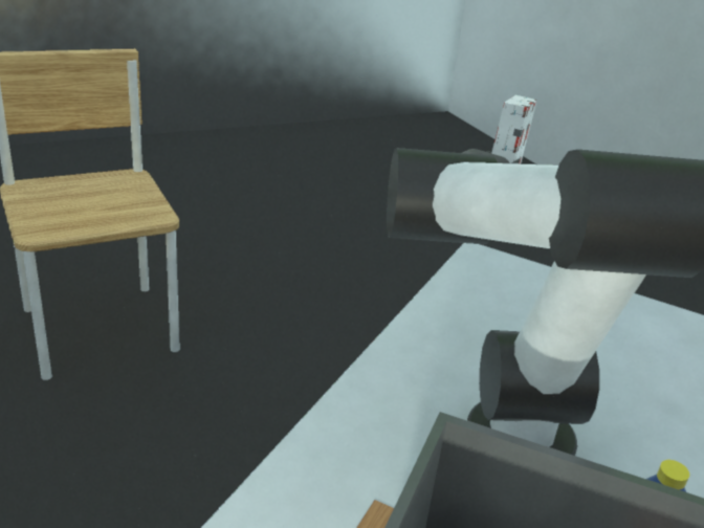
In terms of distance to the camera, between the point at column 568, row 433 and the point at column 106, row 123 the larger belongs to the point at column 106, row 123.
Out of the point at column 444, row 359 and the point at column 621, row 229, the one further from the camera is the point at column 444, row 359.
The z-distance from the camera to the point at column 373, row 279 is 290cm.
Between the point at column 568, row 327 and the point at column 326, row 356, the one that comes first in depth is the point at column 568, row 327.
